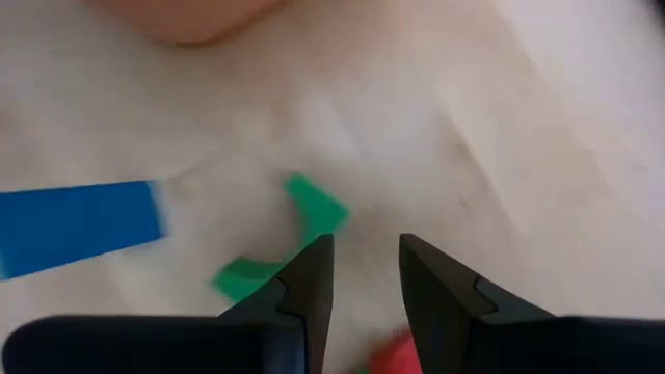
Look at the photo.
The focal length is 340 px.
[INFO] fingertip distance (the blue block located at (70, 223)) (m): 0.11
